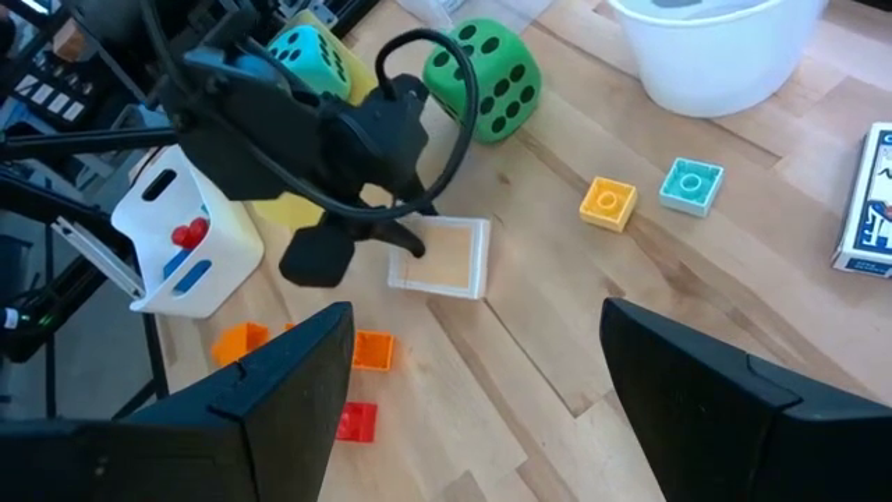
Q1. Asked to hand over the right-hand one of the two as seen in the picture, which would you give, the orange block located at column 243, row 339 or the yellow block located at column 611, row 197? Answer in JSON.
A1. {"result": "the yellow block"}

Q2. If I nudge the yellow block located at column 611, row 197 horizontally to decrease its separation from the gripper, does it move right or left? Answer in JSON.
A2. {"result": "left"}

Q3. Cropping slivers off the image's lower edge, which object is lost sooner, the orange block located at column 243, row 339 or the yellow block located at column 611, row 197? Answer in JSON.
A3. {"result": "the orange block"}

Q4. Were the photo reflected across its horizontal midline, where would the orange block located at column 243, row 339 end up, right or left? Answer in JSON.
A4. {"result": "left"}

